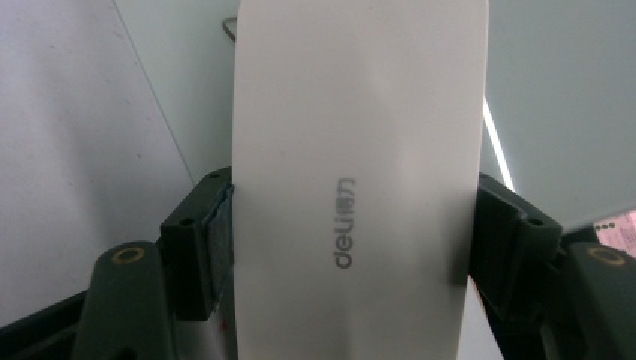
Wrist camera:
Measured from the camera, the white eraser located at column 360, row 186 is 84 millimetres away.
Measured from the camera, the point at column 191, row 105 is 115 millimetres away.
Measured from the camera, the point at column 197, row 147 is 117 millimetres away.
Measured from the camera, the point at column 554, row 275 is 67 millimetres away.
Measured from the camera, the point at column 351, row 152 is 84 millimetres away.
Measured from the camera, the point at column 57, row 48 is 96 millimetres away.
